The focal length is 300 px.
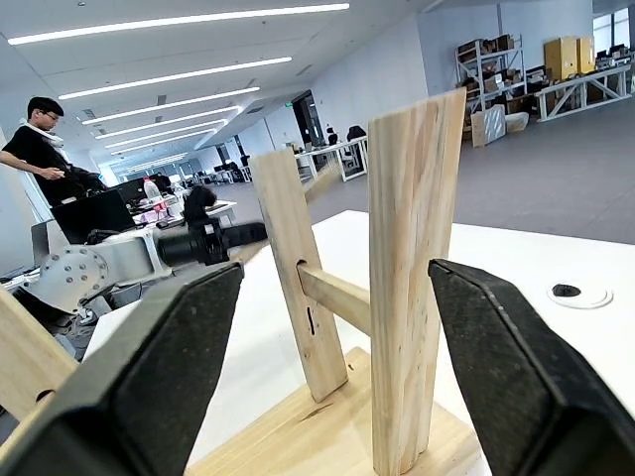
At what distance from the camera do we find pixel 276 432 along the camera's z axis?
25.1cm

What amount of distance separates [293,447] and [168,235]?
26.7 centimetres

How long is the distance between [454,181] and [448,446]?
0.177 meters

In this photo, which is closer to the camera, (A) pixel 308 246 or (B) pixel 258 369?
(A) pixel 308 246

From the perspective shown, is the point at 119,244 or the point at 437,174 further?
the point at 119,244

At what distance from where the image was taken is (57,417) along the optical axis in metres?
0.044

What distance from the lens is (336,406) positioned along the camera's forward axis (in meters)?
0.257

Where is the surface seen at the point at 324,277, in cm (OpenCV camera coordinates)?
(0.0, 1.8, 21.7)

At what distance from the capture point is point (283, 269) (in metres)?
0.240

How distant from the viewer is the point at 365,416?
9.49 inches

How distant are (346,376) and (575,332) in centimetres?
22.3

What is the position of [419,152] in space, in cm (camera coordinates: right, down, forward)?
(3.3, -3.6, 10.7)

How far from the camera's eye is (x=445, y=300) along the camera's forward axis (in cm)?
8.8

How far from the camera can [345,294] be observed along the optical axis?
0.610ft

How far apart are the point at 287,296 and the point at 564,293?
31.3 cm

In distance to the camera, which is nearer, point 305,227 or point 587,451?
point 587,451

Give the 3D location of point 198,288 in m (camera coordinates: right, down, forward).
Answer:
(-0.031, 0.009, 0.074)

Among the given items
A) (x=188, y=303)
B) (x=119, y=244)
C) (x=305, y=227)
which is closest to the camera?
(x=188, y=303)

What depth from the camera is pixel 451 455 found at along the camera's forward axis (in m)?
0.194

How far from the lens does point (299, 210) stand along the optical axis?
0.238m

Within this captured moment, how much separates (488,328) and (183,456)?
0.238 ft

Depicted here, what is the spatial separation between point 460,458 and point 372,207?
0.185m

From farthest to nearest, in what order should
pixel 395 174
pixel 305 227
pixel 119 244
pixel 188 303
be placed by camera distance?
1. pixel 119 244
2. pixel 305 227
3. pixel 395 174
4. pixel 188 303
